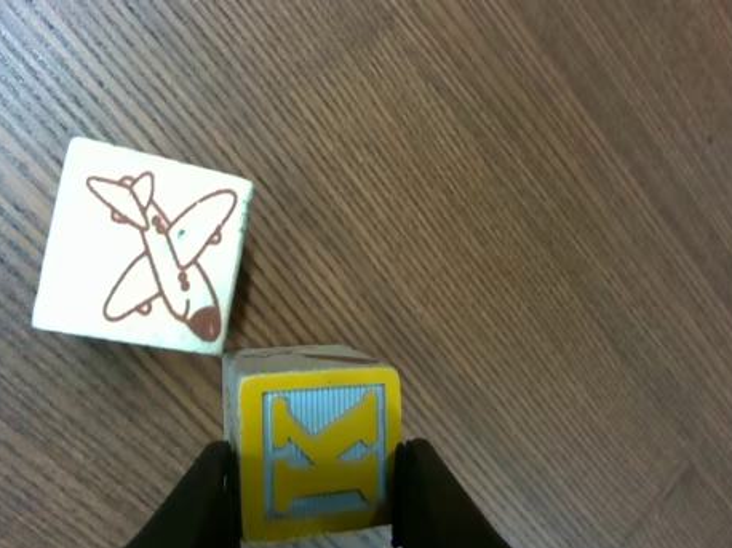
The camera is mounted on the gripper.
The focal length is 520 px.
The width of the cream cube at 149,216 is 2.9 centimeters.
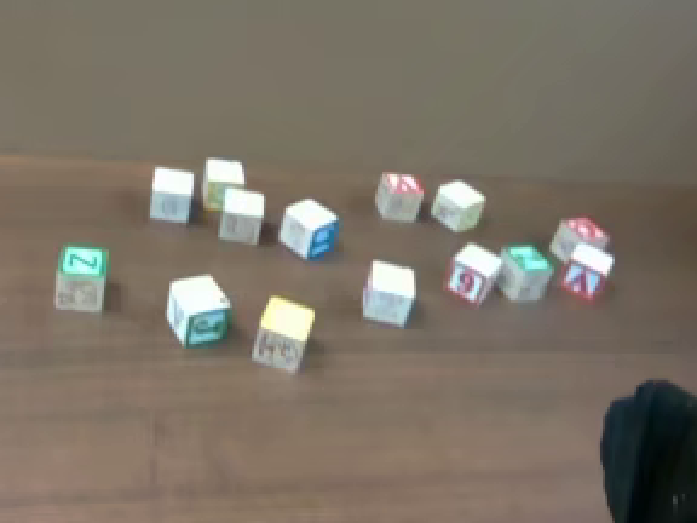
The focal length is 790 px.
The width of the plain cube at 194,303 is 3.9 centimeters.
